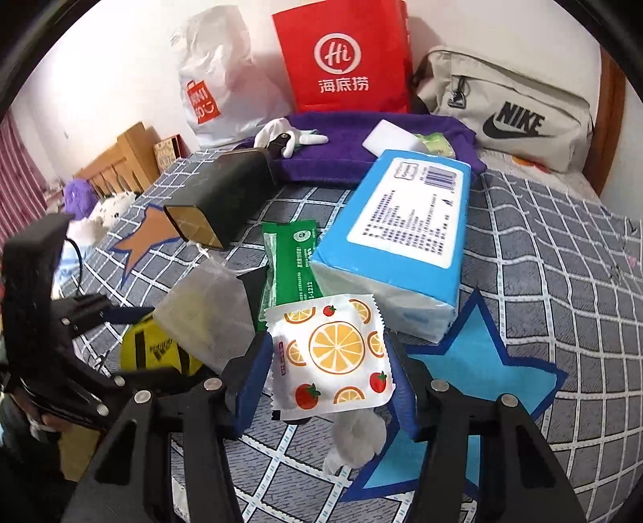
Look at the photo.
Not the pixel distance, the real one: how far is the translucent sachet located at x=200, y=314 from the green wipes packet located at x=287, y=265? Measure in inches. A rough figure will do. Answer in a sentence.
=> The 3D distance between the translucent sachet located at x=200, y=314 and the green wipes packet located at x=287, y=265 comes to 3in.
Is the spot at x=433, y=75 nearer to the point the photo was taken from than the Nike pouch located at x=506, y=112?
=> Nope
Say which is nearer to the lens: the blue tissue pack located at x=406, y=233 or the purple towel located at x=354, y=148. Answer in a sentence.
=> Between the blue tissue pack located at x=406, y=233 and the purple towel located at x=354, y=148, the one more in the foreground is the blue tissue pack.
The translucent sachet located at x=200, y=314 or the white fruit-print tissue packet located at x=333, y=354: which one is nearer the camera? Answer in a sentence.
=> Of the translucent sachet located at x=200, y=314 and the white fruit-print tissue packet located at x=333, y=354, the lower depth value goes to the white fruit-print tissue packet.
Which is the more distant of the white tissue wad located at x=357, y=438 and the spot at x=486, y=284? Answer in a sentence.
=> Between the spot at x=486, y=284 and the white tissue wad located at x=357, y=438, the one that lies farther from the camera is the spot at x=486, y=284.
distance camera the white sponge located at x=394, y=138
Measure in inches. A rough figure will do. Answer in a sentence.
=> The distance from the camera to the white sponge located at x=394, y=138 is 10in.
I'd like the distance from the camera to the spot at x=290, y=130. Measure in inches. A rough figure will do. Answer in a sentence.
=> From the viewpoint of this photo, the spot at x=290, y=130 is 15in away.
How much deeper does the Miniso bag located at x=217, y=84 sit in the image than the green wipes packet located at x=287, y=265? Measure in inches. A rough figure will do. Answer in a sentence.
=> Depth-wise, the Miniso bag located at x=217, y=84 exceeds the green wipes packet located at x=287, y=265 by 5in.
